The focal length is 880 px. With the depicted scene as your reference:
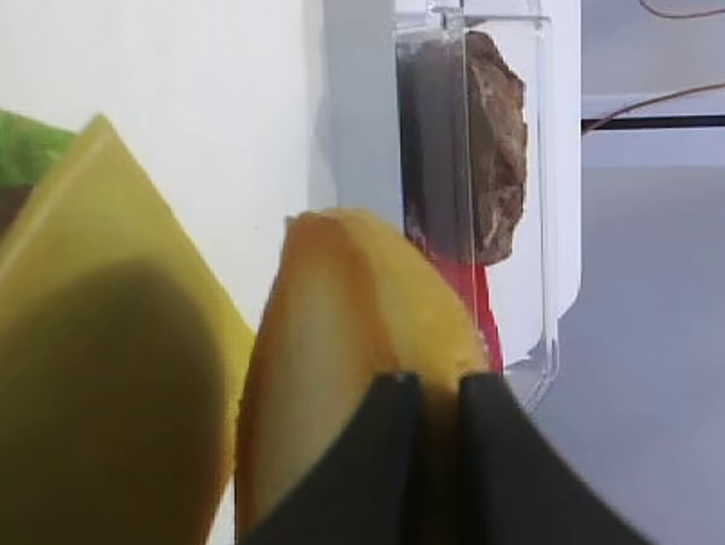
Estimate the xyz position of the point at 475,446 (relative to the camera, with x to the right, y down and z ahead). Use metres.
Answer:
(0.012, 0.019, 0.096)

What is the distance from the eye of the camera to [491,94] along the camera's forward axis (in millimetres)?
312

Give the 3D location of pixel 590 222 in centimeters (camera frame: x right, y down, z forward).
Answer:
(49.7, -10.8, 189.5)

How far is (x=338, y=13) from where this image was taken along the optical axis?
0.32 metres

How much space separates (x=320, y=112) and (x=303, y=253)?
18.5 cm

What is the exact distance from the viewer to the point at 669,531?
191.8 centimetres

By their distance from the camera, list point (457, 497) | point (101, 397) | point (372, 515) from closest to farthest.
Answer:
point (372, 515), point (457, 497), point (101, 397)

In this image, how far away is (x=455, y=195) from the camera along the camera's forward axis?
0.33m

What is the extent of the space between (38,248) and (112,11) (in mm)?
99

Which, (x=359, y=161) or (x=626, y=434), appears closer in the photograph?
(x=359, y=161)

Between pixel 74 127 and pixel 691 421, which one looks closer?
pixel 74 127

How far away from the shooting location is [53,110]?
0.21 m

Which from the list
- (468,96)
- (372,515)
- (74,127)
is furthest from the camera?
(468,96)

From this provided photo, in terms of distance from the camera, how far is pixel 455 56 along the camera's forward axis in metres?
0.32

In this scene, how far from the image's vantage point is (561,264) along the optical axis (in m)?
0.69

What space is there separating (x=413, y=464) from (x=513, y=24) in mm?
325

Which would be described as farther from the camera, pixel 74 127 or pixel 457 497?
pixel 74 127

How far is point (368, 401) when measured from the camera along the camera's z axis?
0.11 m

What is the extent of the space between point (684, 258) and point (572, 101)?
4.042 feet

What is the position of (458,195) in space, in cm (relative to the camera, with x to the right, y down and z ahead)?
(3.6, -2.9, 33.1)

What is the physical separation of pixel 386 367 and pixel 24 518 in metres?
0.07

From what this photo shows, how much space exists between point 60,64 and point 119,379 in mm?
85

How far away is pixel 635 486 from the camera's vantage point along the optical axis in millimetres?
1939
